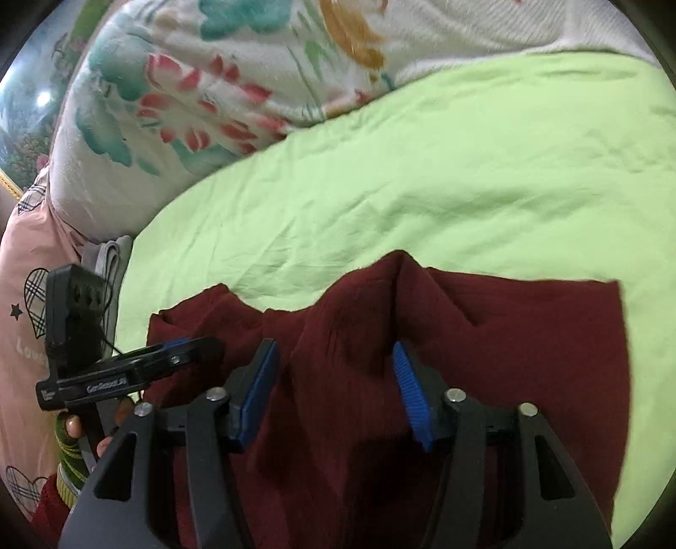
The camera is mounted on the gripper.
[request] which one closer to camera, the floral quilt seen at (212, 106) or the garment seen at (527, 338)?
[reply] garment
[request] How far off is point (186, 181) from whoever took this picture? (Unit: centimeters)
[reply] 36.7
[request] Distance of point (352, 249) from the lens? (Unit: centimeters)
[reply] 20.4
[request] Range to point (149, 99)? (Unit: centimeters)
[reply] 22.3
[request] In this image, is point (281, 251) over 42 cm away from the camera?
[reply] No.
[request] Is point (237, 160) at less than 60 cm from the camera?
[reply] Yes.
